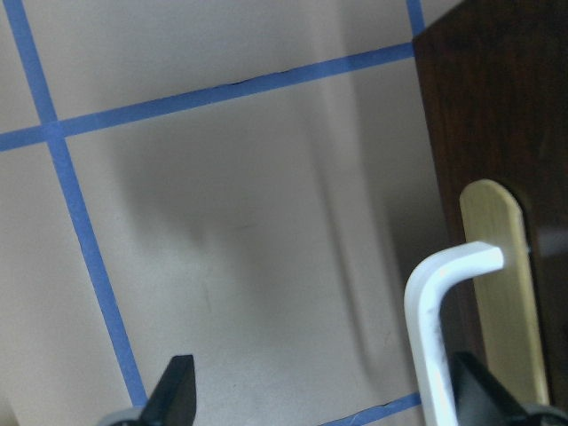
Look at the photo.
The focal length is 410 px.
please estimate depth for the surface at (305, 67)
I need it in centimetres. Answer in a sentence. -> The surface at (305, 67) sits about 26.8cm away.
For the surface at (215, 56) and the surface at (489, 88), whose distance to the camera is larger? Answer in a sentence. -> The farther one is the surface at (215, 56).
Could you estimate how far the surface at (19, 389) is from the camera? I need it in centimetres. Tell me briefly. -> Looks like 25.6cm.
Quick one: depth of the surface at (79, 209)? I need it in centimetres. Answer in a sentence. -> That's 25.2cm.
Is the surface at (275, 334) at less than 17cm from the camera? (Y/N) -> N
